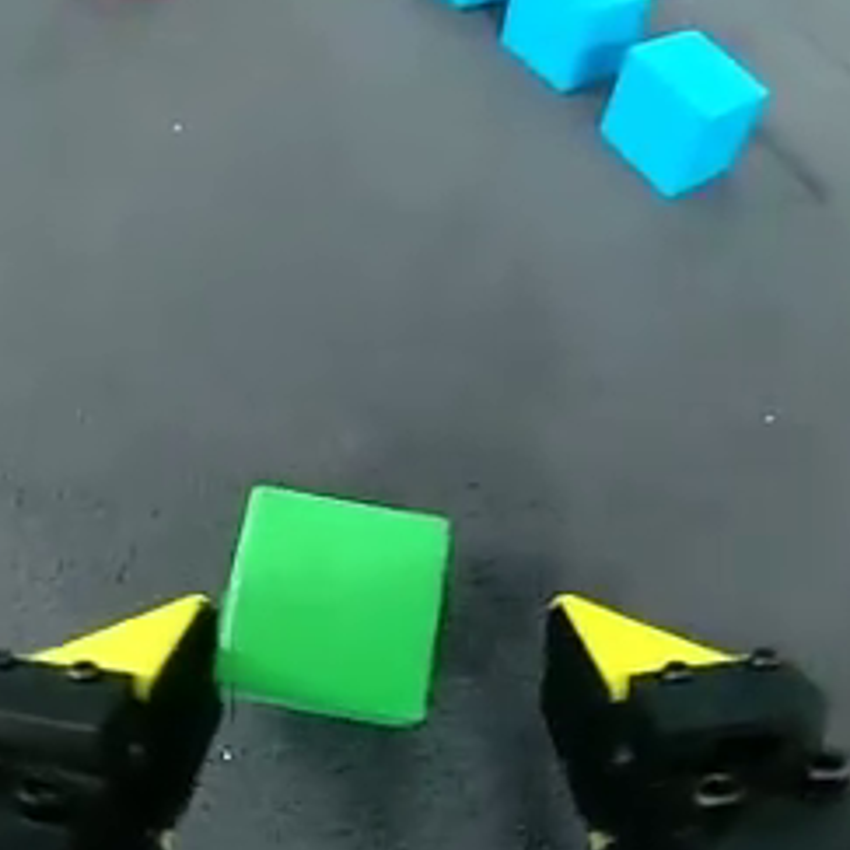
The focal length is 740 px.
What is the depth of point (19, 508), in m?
0.12
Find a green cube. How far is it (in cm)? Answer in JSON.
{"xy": [334, 578], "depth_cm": 9.5}
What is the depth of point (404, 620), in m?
0.09
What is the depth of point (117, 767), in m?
0.07
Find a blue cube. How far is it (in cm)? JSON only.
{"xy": [683, 113], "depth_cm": 16.6}
